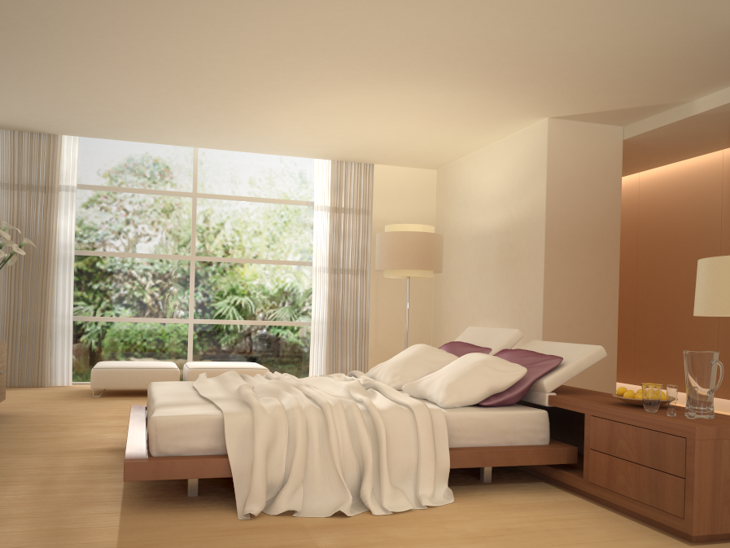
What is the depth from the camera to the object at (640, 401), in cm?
397.6
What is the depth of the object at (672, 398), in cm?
357.9
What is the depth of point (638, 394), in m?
3.948
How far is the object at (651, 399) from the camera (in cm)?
372.9
